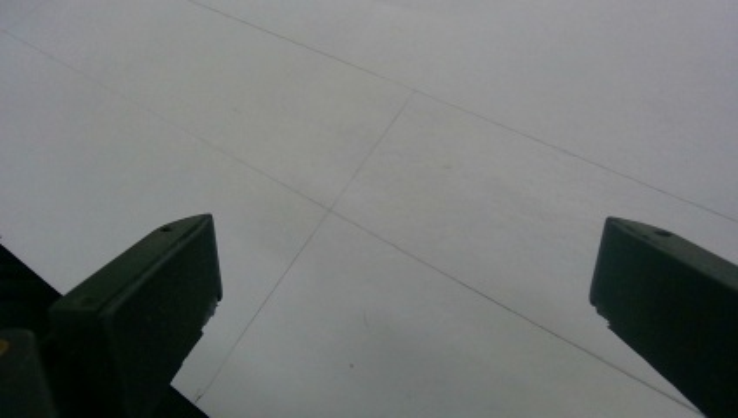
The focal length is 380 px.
Q1. Let me know the depth of the point at 491,32.
Options: 52 cm | 25 cm | 232 cm | 110 cm
A1. 25 cm

Q2. How much larger is the depth of the point at 72,20 than that of the point at 171,133?
Options: 5 cm | 10 cm | 3 cm | 17 cm
A2. 5 cm

Q3. Is it the case that the point at 239,126 lies farther from the camera than the point at 543,326?
Options: No | Yes
A3. Yes

Q4. Depth comparison between the point at 56,260 and the point at 258,392: which is farther?
Options: the point at 258,392 | the point at 56,260
A4. the point at 56,260

Q5. I'm wondering how far the point at 491,32 is from the point at 72,20.
Options: 16 cm | 22 cm | 43 cm | 31 cm
A5. 31 cm

